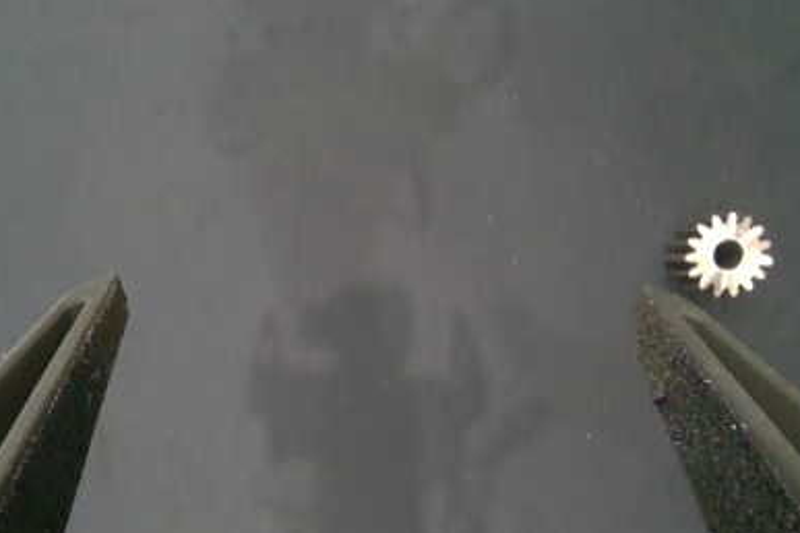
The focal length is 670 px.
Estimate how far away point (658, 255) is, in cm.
36.4
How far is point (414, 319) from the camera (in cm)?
37.7
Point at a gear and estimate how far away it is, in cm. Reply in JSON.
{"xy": [720, 259], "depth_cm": 34.6}
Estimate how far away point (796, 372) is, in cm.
36.5
